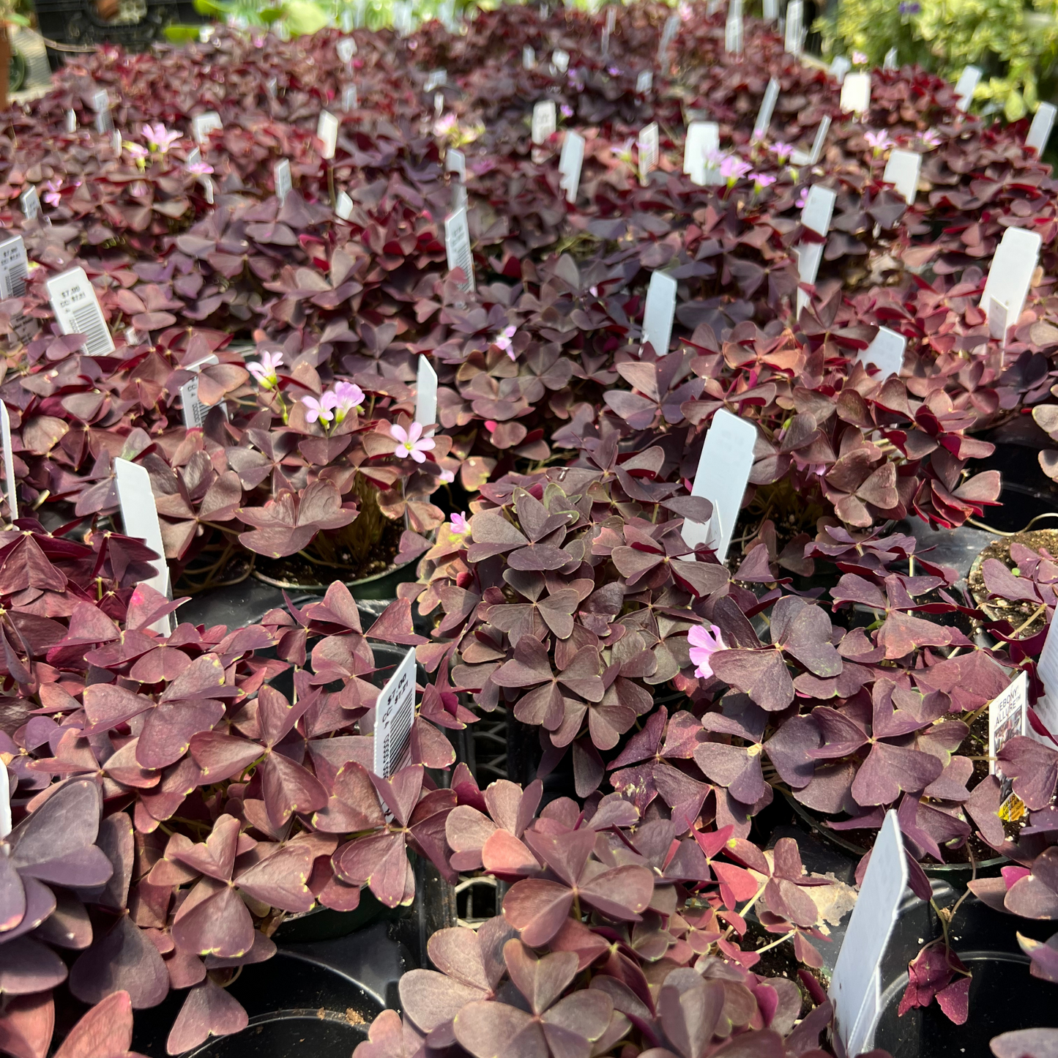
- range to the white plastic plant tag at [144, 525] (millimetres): 712
